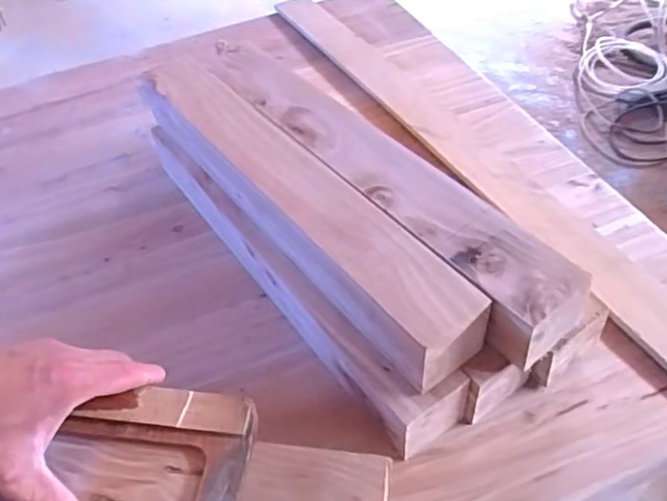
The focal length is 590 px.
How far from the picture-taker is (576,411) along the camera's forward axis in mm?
447

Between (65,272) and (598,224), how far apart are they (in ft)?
1.745

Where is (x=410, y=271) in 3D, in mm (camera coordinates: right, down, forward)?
(53, 14, 401)

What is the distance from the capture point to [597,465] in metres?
0.417

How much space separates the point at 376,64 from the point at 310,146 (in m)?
0.349

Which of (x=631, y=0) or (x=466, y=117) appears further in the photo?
(x=631, y=0)

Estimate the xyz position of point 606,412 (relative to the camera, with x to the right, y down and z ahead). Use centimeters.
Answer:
(20.7, 12.2, 44.4)

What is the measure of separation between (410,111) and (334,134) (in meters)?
0.216

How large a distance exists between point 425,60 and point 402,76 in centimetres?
5.6

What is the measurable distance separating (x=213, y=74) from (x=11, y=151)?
12.75 inches

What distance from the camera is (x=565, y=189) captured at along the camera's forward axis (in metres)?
0.616

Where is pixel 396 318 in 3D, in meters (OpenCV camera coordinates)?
(0.040, 0.044, 0.376)

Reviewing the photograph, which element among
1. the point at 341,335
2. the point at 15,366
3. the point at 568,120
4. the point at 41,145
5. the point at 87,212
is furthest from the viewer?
the point at 568,120

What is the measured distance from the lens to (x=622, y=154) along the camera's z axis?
4.641ft

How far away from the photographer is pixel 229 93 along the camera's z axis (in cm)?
56.7

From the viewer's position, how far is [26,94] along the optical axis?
2.702 feet

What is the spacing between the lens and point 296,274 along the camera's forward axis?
479 mm

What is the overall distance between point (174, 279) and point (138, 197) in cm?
13.5

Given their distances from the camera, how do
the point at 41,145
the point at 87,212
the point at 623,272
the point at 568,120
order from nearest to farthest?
the point at 623,272
the point at 87,212
the point at 41,145
the point at 568,120

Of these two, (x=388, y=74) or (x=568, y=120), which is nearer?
(x=388, y=74)

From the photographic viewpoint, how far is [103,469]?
1.257ft

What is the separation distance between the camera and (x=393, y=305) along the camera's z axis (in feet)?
1.254

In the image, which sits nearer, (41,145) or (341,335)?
(341,335)
